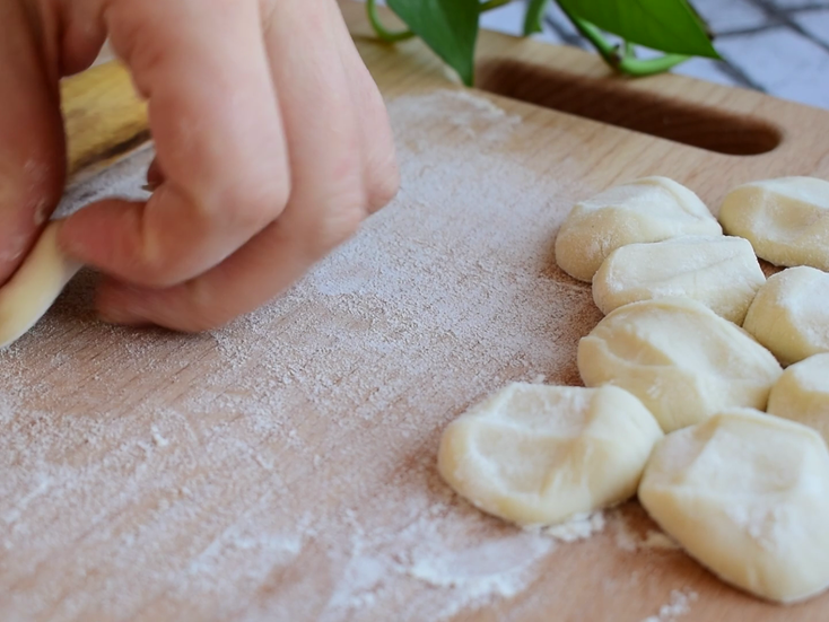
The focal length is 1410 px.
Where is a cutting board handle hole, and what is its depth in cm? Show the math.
Position in the image: (629, 108)
Opposite edges: (478, 70), (778, 142)
Size in the image = √((778 - 478)² + (142 - 70)²) = 309 px
Real size ≈ 8.3 cm
Distance from the camera = focal length × real size / size in the image = 1410 × 8.3 / 309 = 37.9 cm
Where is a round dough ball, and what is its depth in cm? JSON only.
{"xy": [757, 504], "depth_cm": 22.7}
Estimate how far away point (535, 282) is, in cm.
29.8
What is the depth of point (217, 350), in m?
0.280
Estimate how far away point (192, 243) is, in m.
0.245
